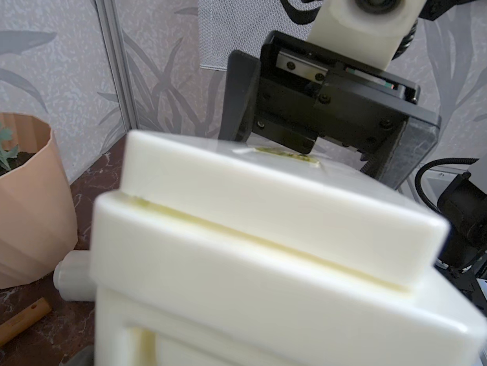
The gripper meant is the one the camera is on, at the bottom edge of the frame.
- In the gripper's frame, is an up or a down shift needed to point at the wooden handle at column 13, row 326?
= down
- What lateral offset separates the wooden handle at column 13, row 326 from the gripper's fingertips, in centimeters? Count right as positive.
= -28.6
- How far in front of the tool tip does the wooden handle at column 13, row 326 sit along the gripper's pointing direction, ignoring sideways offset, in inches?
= 7.0
